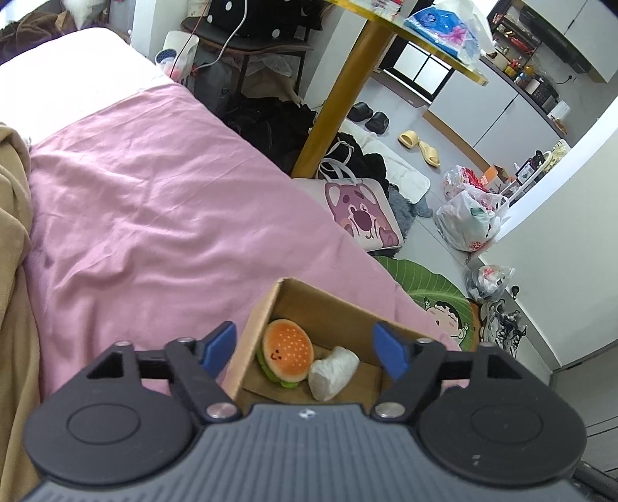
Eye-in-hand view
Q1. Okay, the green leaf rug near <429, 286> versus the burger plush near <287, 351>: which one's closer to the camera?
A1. the burger plush

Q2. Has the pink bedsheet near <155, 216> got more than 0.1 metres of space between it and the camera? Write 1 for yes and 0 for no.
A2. 1

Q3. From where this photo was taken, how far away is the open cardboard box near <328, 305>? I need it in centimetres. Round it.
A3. roughly 23 centimetres

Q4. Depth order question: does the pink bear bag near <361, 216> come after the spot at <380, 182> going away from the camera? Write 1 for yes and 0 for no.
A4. 0

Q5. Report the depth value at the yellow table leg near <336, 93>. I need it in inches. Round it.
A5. roughly 27 inches

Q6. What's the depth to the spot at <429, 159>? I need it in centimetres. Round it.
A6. roughly 151 centimetres

